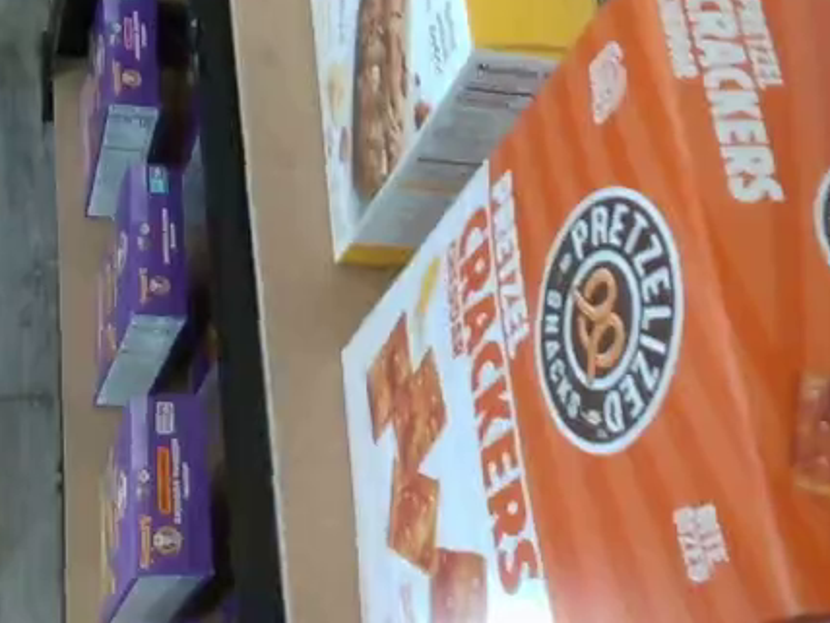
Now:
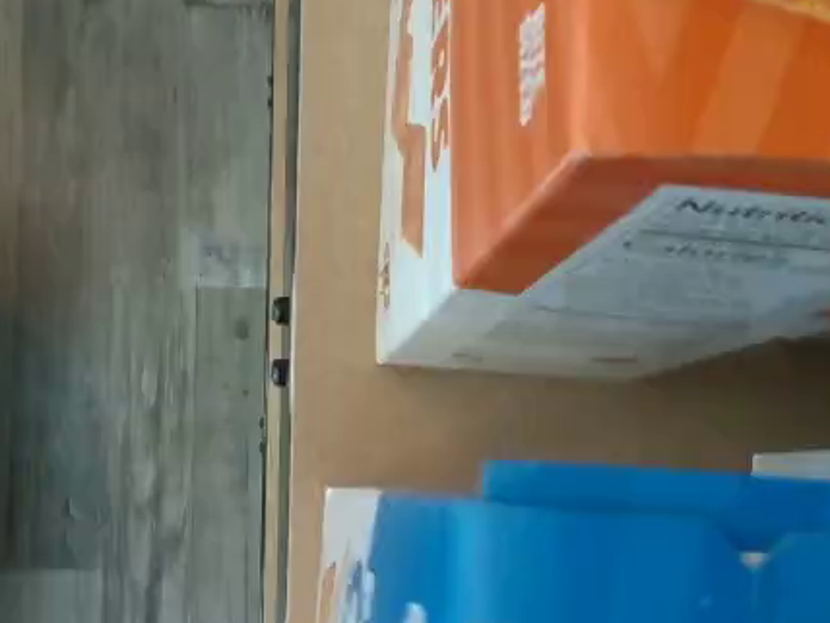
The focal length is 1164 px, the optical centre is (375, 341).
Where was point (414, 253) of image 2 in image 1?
out of view
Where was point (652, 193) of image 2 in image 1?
out of view
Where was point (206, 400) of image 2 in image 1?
out of view
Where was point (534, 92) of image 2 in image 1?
[710, 562]
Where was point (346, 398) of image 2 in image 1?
out of view
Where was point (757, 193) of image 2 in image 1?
out of view
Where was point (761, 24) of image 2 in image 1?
out of view
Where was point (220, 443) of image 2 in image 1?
out of view
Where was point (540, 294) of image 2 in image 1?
out of view
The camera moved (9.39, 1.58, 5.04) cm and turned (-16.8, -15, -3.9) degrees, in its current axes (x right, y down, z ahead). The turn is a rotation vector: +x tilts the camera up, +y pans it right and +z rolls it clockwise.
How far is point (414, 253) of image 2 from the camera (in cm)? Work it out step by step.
In image 1: out of view, so can't triangulate
Depth by eye: about 25.1 cm
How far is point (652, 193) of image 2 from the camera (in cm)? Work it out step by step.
In image 1: out of view, so can't triangulate
Depth by eye: about 13.3 cm
